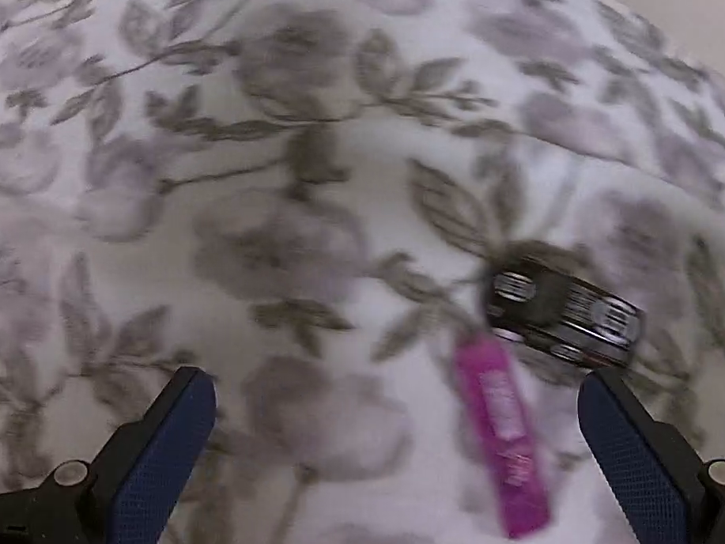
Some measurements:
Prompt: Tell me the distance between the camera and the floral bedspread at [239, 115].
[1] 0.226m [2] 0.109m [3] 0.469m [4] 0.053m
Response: [1]

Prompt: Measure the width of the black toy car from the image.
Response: 0.032m

